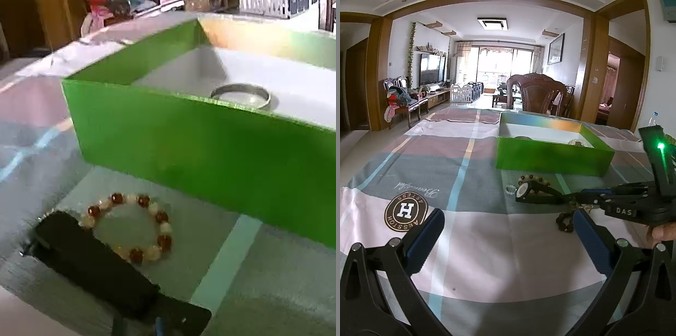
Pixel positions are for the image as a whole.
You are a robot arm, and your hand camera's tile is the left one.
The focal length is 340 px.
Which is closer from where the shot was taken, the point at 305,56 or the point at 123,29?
the point at 305,56

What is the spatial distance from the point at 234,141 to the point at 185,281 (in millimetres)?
78

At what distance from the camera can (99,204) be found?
223 mm

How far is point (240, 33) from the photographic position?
1.122ft

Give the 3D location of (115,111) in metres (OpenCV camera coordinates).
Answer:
(-0.033, -0.037, 0.215)

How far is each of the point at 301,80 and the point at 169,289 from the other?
0.260 metres

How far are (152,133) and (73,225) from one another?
0.076 metres

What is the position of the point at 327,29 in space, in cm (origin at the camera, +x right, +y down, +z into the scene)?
(45.7, -42.4, 85.8)

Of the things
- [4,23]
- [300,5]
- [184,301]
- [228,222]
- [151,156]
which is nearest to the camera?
[184,301]

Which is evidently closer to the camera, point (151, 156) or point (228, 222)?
point (228, 222)

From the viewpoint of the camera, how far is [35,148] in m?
0.299

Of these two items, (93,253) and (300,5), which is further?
(300,5)

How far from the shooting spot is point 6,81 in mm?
493

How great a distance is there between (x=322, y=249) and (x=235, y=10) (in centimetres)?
505.5

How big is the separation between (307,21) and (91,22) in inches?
113.19

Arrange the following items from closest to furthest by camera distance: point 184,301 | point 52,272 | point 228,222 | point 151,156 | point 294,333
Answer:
point 294,333, point 184,301, point 52,272, point 228,222, point 151,156

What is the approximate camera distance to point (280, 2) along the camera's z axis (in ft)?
13.685

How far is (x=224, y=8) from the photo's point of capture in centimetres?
437.0

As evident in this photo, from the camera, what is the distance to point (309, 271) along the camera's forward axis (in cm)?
16.8

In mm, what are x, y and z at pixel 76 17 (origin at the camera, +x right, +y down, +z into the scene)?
(-843, -1500, 3002)

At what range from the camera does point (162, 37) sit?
1.029 feet

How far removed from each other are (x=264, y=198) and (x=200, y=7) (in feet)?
13.907

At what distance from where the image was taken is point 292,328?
143 mm
